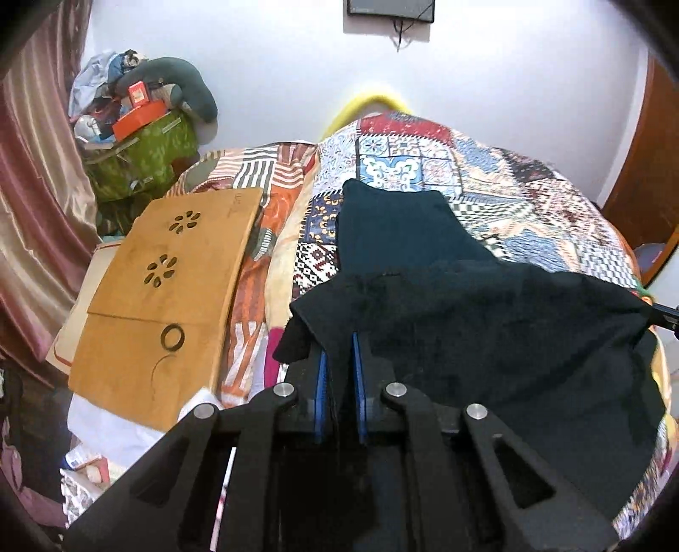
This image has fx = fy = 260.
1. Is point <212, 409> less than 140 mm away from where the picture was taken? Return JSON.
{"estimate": true}
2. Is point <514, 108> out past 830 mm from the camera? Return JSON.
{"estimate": true}
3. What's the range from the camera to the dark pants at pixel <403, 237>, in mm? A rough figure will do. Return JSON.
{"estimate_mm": 382}
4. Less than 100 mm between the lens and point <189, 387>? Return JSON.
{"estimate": false}
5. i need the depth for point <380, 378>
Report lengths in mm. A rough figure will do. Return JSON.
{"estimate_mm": 80}
